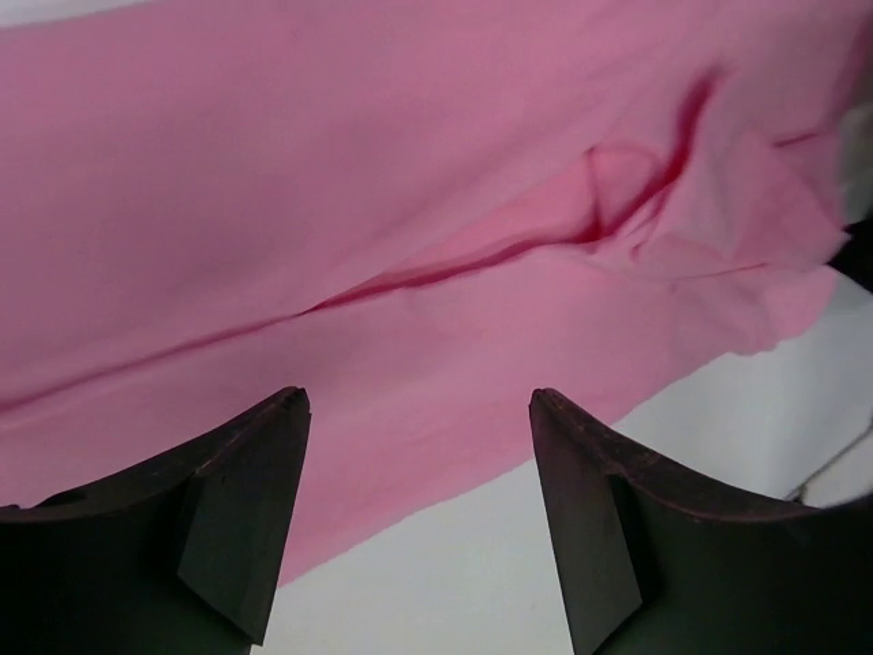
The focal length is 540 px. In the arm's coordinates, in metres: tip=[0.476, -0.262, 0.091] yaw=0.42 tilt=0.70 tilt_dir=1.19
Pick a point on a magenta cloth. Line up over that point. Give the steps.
Magenta cloth: at (419, 212)
Going straight down, the gripper lands at: (329, 313)
Gap right in the picture ≈ 0.037 m
Gap up in the picture ≈ 0.035 m
Picture right, in the arm's axes = (cos(yaw), sin(yaw)) = (cos(0.42), sin(0.42)) = (0.913, 0.408)
Picture up, in the arm's axes = (-sin(yaw), cos(yaw)) = (-0.408, 0.913)
Move = gap right × picture right + gap up × picture up = 0.037 × (0.913, 0.408) + 0.035 × (-0.408, 0.913) = (0.020, 0.047) m
New position = tip + move = (0.476, -0.262) + (0.020, 0.047) = (0.496, -0.215) m
Length of the move = √(0.020² + 0.047²) = 0.051 m
Lined up before the move (within 0.02 m)? 0.051 ≥ 0.02, so no
